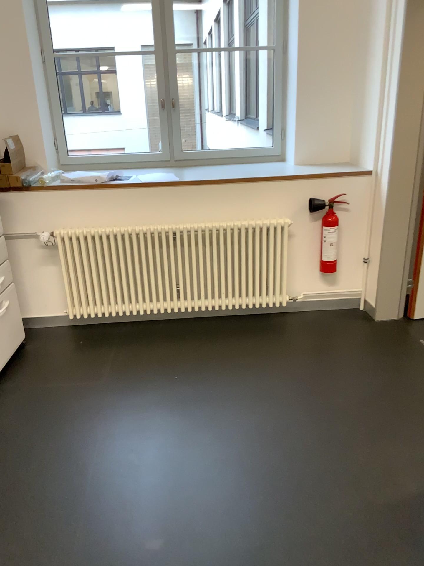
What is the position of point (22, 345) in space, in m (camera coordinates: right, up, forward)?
(-1.22, -0.44, 3.03)

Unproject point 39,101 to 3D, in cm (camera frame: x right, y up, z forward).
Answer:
(-122, 125, 333)

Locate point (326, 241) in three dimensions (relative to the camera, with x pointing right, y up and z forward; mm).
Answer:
(784, 242, 3170)

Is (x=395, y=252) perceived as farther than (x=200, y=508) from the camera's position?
Yes

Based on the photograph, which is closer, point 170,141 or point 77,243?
point 77,243

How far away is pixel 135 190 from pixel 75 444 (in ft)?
5.17

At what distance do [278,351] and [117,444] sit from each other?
3.78ft

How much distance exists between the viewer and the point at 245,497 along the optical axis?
1804mm

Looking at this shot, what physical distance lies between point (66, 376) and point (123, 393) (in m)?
0.40

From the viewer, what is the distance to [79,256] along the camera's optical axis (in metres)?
2.97

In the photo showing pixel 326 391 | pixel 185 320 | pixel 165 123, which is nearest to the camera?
pixel 326 391

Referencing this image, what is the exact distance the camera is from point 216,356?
2.82m

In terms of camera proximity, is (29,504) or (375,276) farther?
(375,276)

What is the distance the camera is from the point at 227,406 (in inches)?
92.4

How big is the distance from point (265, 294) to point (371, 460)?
4.73ft

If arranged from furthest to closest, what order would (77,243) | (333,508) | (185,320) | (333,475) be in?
(185,320)
(77,243)
(333,475)
(333,508)

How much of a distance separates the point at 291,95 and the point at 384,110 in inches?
28.8

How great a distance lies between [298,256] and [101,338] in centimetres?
143

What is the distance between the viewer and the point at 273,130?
11.4 ft

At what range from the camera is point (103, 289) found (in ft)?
10.0

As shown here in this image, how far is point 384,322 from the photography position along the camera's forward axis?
3.13 metres

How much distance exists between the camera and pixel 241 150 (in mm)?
3648

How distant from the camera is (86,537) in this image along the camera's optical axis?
1.66m
